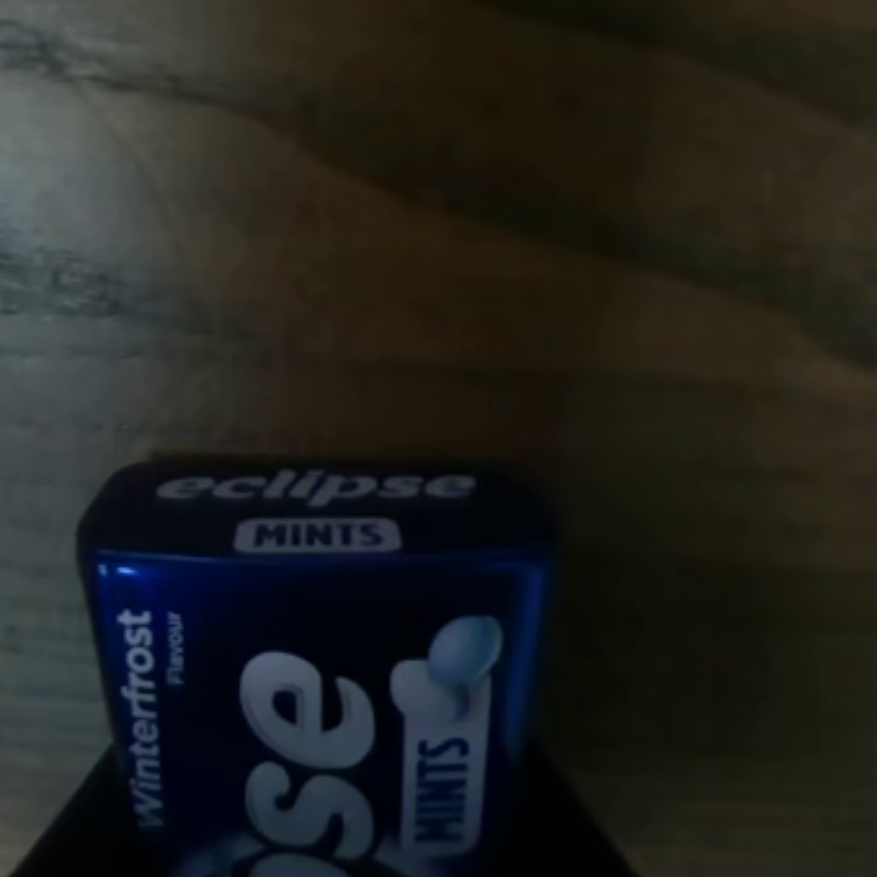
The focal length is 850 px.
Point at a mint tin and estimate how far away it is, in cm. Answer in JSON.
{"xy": [321, 697], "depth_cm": 6.5}
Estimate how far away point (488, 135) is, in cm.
7.4
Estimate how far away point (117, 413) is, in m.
0.08
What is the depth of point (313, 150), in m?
0.07
